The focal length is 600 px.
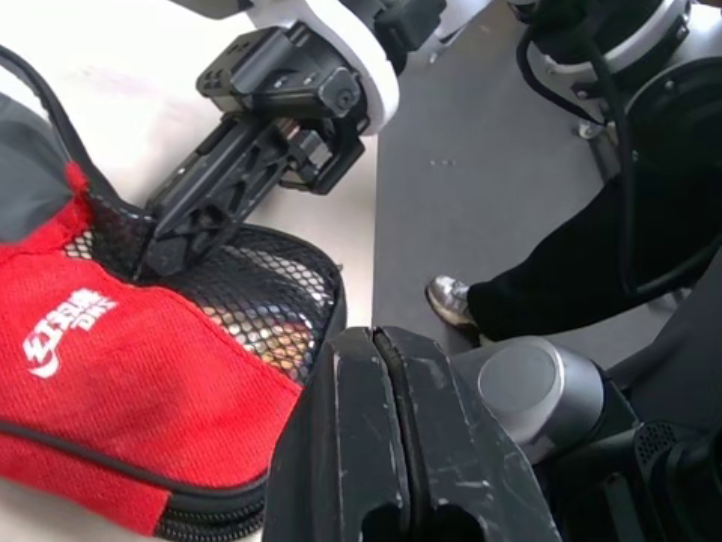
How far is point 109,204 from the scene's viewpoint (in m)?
0.209

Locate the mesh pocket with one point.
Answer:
(271,318)

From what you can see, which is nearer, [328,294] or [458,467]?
[458,467]

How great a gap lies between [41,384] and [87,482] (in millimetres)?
34

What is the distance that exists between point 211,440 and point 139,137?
6.48 inches

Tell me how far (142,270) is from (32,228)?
0.138 feet

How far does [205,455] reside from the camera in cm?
18.9

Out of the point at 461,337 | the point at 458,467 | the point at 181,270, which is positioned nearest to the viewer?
the point at 458,467

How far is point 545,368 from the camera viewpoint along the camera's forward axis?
372mm

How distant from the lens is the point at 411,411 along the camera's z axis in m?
0.069

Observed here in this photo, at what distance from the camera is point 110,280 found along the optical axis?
0.207 meters

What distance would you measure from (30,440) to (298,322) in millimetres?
101

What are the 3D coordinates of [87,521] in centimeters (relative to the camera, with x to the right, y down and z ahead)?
(-9.1, 8.4, 18.9)

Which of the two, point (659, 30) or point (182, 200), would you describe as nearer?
point (182, 200)

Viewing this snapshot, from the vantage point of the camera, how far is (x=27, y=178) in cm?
21.6

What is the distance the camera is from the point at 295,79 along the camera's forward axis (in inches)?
8.39

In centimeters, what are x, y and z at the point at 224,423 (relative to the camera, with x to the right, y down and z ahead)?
(-4.6, 5.2, 19.7)

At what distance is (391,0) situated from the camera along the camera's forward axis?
241 millimetres
